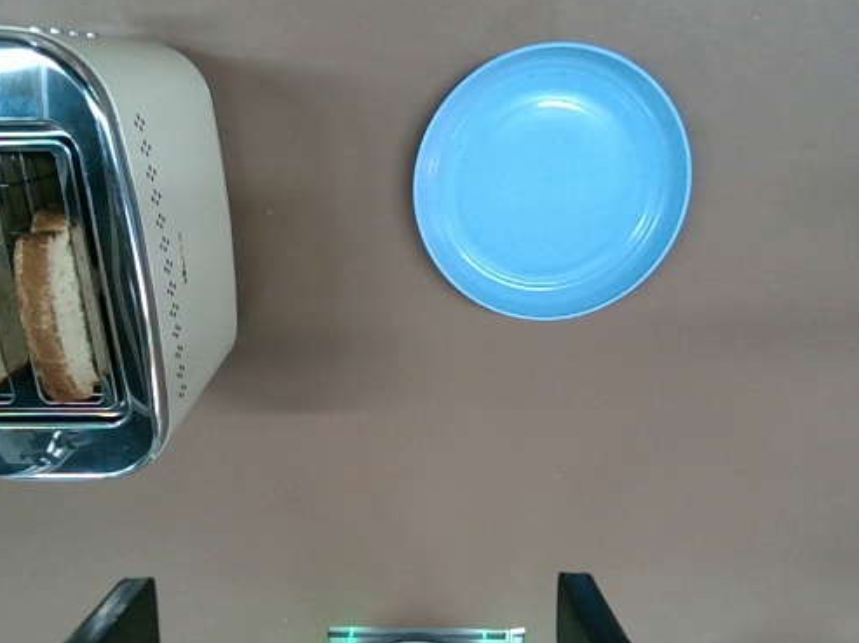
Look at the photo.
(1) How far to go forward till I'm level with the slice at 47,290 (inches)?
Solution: about 6.7 in
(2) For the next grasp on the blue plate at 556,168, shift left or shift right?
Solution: right
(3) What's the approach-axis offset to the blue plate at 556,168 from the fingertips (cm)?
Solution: about 34.5 cm
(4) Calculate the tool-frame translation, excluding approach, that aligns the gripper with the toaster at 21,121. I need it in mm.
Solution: 173 mm left and 150 mm up
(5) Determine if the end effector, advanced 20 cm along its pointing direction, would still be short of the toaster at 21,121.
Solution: no
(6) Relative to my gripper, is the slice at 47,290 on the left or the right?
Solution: left
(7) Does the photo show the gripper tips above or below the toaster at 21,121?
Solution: below
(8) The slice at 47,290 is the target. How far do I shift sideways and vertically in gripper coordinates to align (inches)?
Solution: 6.5 in left and 2.7 in up
